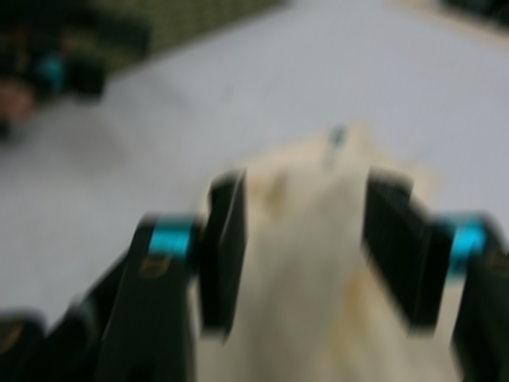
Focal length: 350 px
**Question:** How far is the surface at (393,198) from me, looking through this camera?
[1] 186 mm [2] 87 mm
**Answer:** 2

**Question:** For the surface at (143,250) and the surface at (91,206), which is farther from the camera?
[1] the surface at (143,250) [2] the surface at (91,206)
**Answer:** 2

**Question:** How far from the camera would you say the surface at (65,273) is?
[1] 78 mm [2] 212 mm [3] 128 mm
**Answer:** 2

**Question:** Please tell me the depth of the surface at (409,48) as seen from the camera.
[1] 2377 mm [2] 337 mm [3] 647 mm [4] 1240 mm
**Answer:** 2

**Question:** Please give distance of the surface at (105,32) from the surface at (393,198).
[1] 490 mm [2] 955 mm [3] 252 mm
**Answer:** 3

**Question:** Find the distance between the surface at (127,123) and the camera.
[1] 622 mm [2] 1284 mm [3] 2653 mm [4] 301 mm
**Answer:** 4

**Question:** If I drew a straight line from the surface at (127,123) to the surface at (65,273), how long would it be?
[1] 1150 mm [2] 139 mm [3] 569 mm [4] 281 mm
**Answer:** 2

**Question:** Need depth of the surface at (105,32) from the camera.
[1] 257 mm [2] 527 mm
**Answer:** 1

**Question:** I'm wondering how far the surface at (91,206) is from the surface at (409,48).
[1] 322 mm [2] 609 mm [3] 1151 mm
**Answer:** 1

